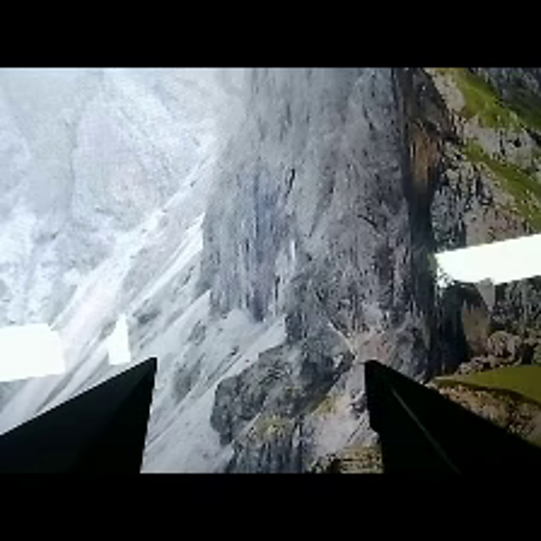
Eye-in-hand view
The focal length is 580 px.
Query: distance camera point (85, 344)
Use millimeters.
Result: 387 millimeters
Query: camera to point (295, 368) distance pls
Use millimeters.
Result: 425 millimeters
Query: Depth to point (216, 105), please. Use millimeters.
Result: 382 millimeters
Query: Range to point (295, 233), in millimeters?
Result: 408 millimeters
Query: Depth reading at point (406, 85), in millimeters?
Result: 407 millimeters
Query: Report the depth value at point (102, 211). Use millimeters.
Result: 377 millimeters
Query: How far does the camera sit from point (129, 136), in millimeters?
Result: 373 millimeters
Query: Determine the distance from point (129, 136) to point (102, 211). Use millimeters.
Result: 51 millimeters
